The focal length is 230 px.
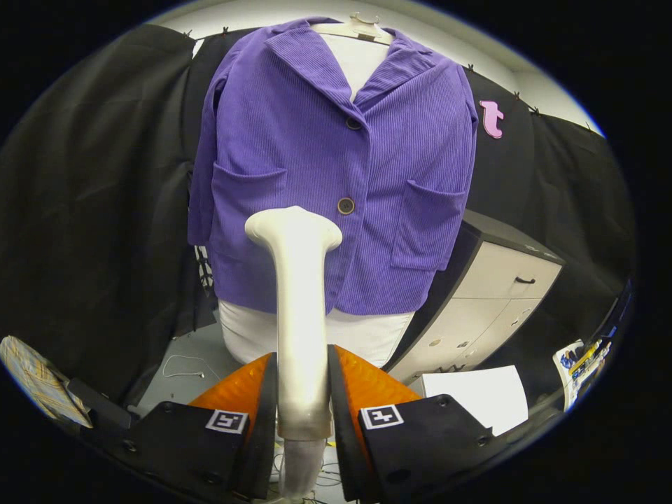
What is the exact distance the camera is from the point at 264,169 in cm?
27.0

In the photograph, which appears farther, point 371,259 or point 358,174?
point 371,259

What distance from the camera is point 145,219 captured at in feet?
2.268

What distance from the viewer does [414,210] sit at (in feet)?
1.029

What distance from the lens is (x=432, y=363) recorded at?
0.612 m

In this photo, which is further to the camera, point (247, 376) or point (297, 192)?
point (297, 192)

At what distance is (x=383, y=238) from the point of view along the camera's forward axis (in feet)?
1.044

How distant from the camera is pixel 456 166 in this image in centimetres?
30.1

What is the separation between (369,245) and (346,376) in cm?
23.5

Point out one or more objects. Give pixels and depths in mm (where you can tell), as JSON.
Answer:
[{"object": "thin cable", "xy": [192, 374]}, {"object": "patterned cloth", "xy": [33, 378]}, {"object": "white garment steamer", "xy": [299, 308], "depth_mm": 132}, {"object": "purple corduroy jacket", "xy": [299, 161], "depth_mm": 273}, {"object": "white drawer cabinet", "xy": [495, 294], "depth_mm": 464}]

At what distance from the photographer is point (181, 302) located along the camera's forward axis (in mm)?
1044

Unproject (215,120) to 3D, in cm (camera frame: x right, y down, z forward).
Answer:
(-15.5, -21.3, 23.3)

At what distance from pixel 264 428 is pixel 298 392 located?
0.041 m

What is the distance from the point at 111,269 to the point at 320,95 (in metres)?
0.943

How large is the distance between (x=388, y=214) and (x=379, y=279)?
11.1 cm

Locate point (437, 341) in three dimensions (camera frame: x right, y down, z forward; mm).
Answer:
(283, 270, 531)

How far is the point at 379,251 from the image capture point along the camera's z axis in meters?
0.325

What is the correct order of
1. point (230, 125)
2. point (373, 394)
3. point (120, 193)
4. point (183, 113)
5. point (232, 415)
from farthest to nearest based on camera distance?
point (183, 113) > point (120, 193) > point (230, 125) > point (373, 394) > point (232, 415)
